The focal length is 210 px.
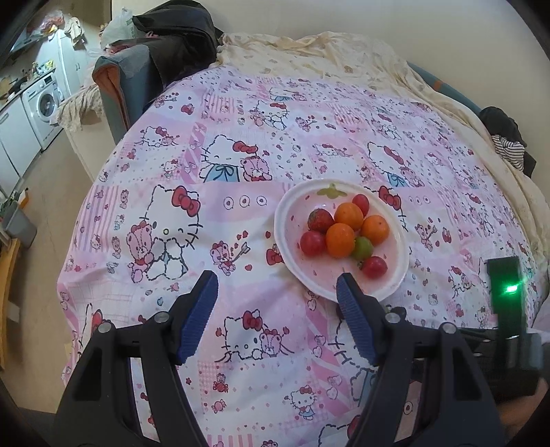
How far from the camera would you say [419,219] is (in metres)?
0.310

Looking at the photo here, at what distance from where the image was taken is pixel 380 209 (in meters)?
0.311

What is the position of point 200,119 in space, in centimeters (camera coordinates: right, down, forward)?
(-15.1, -20.1, 36.7)

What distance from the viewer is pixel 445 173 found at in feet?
1.335

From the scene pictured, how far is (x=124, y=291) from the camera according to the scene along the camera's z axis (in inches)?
6.84

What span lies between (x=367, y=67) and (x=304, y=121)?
1.000m

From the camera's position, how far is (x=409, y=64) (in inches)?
36.07

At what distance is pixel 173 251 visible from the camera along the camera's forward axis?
0.233 metres

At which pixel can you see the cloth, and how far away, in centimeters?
[240,137], 37.1 centimeters

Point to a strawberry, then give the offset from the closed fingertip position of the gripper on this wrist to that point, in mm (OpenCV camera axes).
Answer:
(319,220), offset (56, -35, 139)

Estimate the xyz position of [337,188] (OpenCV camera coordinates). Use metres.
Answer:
(0.096, -0.051, 0.324)

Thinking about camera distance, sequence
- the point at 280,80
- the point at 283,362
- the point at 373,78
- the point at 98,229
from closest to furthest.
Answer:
the point at 283,362
the point at 98,229
the point at 280,80
the point at 373,78

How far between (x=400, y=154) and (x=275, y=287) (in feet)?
1.365

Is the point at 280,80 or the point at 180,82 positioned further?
the point at 280,80

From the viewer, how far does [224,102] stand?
426 millimetres

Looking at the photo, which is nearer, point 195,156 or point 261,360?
point 261,360

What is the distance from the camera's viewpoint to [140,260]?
21.9 cm

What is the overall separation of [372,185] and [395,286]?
179 mm

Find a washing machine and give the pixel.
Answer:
[43,102]

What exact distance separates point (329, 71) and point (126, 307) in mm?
1152

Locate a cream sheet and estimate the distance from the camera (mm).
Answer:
(327, 58), 975 mm
